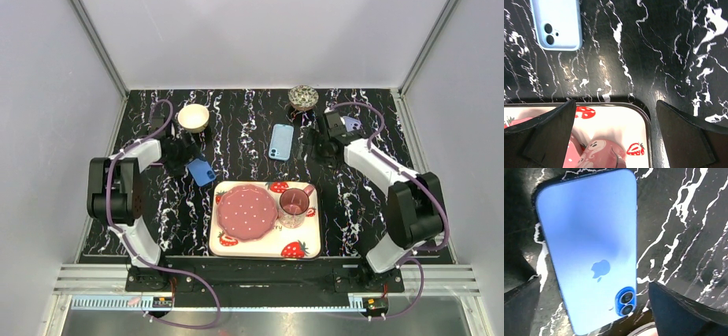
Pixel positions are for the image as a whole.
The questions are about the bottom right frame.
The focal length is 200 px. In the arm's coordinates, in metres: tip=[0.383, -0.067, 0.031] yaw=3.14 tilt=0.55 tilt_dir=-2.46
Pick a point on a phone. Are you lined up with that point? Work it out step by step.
Phone: at (590, 247)
Spot straight below the gripper: (586, 275)
Gap right in the image ~ 0.003 m
Gap up in the image ~ 0.025 m
Image right, in the arm's axes = (cos(yaw), sin(yaw)) = (cos(3.14), sin(3.14)) = (-1.000, 0.002)
Image up, in the arm's axes = (-sin(yaw), cos(yaw)) = (-0.002, -1.000)
Move = gap right * image right + gap up * image up = 0.003 * (-1.000, 0.002) + 0.025 * (-0.002, -1.000) = (-0.003, -0.025) m
New position = tip + move = (0.383, -0.067) + (-0.003, -0.025) = (0.380, -0.092) m
Length of the move = sqrt((-0.003)**2 + (-0.025)**2) = 0.025 m
Lined up (within 0.02 m)? 0.025 >= 0.02, so no
